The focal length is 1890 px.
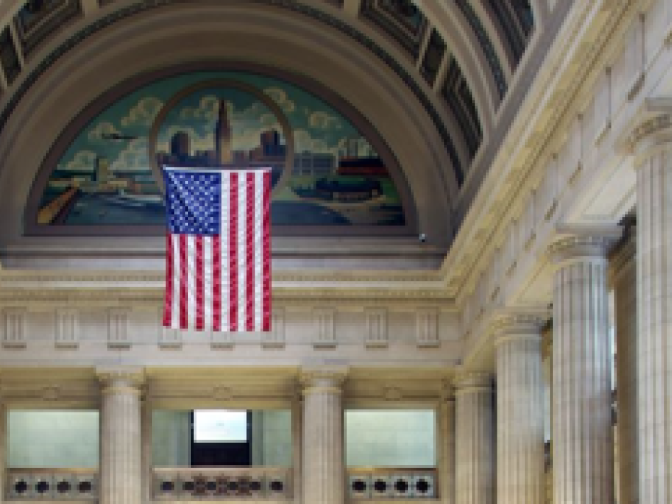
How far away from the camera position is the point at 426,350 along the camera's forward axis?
42.4m

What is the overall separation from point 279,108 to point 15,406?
9.35 meters

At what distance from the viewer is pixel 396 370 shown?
42934 mm

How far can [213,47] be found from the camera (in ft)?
142

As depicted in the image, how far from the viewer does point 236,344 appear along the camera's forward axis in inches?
1671

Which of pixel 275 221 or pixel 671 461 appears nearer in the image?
pixel 671 461

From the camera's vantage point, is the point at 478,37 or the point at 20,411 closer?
the point at 478,37

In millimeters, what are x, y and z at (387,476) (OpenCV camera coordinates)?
(1201, 5220, 44020)

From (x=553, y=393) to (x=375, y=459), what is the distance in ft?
57.3

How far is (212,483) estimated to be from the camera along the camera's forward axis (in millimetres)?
43782

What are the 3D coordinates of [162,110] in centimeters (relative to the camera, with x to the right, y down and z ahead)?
(-400, -327, 4350)

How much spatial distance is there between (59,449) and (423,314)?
11966 millimetres

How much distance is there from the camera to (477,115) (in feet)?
125

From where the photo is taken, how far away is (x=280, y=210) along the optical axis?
142 ft

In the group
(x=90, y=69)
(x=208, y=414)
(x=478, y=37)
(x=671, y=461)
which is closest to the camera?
(x=671, y=461)

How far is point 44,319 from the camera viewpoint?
42127 millimetres

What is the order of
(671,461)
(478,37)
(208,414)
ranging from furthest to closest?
(208,414) > (478,37) > (671,461)

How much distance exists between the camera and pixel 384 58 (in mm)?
42386

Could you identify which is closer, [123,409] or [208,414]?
[123,409]

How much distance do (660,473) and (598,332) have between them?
6228 millimetres

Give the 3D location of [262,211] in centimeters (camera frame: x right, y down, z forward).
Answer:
(-136, -74, 3473)

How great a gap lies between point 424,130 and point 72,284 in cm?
860

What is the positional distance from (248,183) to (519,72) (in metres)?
5.40
